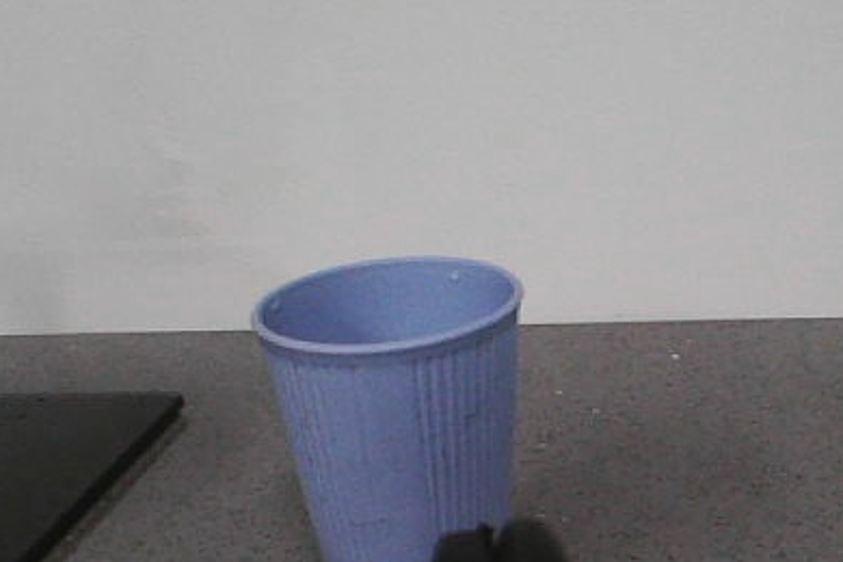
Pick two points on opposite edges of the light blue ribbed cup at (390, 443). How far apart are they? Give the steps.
Actual span ~ 6.7 cm
Endpoints: (299, 471), (512, 408)
Apparent span = sqrt((512 - 299)**2 + (471 - 408)**2) = 222 px
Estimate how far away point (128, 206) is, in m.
0.612
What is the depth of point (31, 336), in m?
0.649
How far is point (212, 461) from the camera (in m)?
0.478
